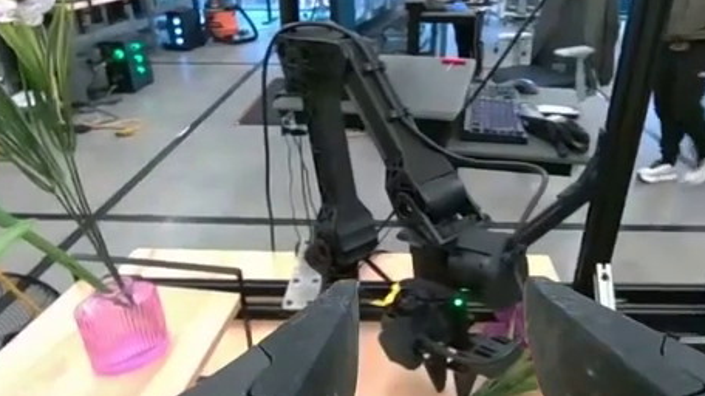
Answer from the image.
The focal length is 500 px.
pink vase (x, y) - x=122, y=328
